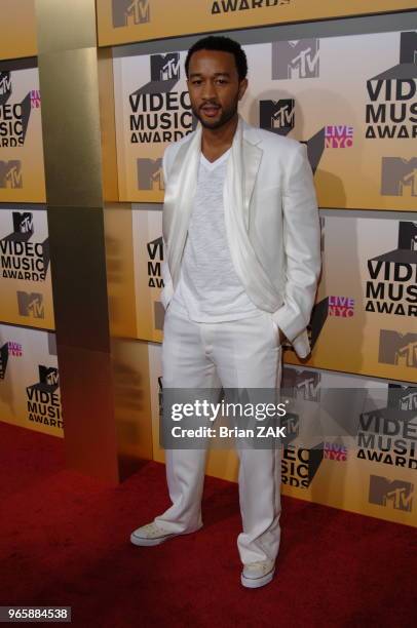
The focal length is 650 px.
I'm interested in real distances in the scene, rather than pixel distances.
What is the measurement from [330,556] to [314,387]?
2.23ft

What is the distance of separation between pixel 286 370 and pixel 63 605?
50.0 inches

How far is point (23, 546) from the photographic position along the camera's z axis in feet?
8.47

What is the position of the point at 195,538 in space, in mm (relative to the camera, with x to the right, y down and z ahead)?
(-52, 905, 2621)

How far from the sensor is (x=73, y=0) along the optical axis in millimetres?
2697

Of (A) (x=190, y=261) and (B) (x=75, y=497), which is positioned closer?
(A) (x=190, y=261)

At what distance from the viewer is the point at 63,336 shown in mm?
3104

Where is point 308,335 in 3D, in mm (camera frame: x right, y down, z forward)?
(420, 88, 2727)

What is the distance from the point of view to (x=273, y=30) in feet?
8.16

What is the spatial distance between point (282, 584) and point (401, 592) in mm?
412

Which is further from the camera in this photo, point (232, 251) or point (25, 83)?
point (25, 83)

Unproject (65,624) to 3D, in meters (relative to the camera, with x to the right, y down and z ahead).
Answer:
(-0.47, 1.03, 2.15)

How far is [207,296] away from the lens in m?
2.23

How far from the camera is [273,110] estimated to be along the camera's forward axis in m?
2.54

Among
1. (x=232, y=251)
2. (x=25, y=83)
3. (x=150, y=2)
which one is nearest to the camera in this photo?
(x=232, y=251)

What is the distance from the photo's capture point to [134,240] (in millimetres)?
3016

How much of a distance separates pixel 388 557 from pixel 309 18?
79.3 inches

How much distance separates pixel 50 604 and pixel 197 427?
0.80 meters

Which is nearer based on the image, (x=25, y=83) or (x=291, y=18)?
(x=291, y=18)

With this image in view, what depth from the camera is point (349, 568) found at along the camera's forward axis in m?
2.42

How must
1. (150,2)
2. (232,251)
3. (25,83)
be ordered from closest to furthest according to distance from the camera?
(232,251) → (150,2) → (25,83)

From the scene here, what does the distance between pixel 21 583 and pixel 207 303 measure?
4.01ft

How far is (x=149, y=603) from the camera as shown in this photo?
88.4 inches
